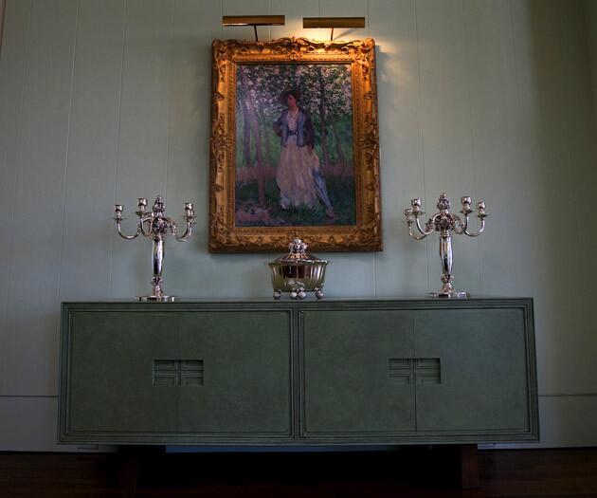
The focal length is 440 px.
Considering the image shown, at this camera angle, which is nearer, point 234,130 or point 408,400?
point 408,400

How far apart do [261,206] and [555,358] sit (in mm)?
1855

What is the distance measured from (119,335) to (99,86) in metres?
1.58

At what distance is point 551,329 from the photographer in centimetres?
249

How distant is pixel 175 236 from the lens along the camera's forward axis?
2.41m

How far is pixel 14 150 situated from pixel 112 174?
1.97 ft

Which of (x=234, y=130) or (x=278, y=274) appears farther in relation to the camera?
(x=234, y=130)

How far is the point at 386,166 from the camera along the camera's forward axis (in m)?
2.61

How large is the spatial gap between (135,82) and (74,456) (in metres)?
2.14

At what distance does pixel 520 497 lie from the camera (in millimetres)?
1809

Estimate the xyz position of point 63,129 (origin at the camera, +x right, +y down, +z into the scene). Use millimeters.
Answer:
(-1396, -708, 2631)

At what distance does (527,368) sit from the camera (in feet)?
6.17

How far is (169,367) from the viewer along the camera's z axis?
1.93 metres

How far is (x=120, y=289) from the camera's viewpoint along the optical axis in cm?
252

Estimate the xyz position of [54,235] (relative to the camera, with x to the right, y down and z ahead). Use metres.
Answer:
(-1.41, -0.08, 2.56)

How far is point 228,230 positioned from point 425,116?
52.9 inches

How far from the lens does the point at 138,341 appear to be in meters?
1.93

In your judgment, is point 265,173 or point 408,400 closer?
point 408,400

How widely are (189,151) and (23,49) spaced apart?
1.21m

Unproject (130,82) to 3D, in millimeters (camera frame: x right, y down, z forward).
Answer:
(-1010, -1001, 2664)

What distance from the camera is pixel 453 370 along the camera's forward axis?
1.89m
